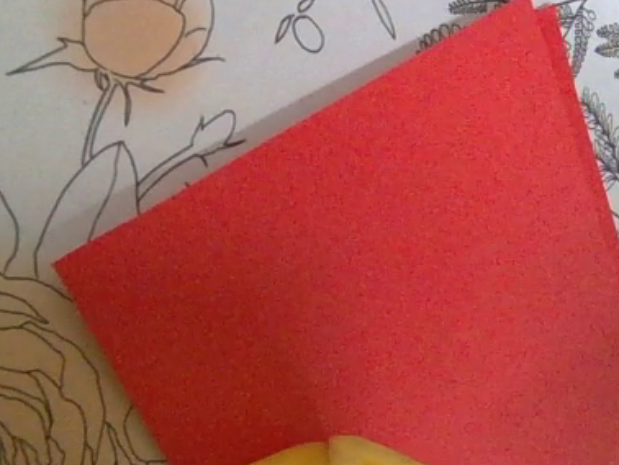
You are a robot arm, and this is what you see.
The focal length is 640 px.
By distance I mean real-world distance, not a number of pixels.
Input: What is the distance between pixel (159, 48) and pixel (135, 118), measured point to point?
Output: Approximately 0.01 m.
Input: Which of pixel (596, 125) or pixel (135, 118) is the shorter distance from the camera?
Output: Pixel (135, 118).
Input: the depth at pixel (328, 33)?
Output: Approximately 0.09 m.
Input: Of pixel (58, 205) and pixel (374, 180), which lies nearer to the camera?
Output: Pixel (58, 205).
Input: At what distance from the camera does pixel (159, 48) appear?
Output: Approximately 0.08 m.
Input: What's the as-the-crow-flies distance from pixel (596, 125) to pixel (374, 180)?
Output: Approximately 0.06 m.
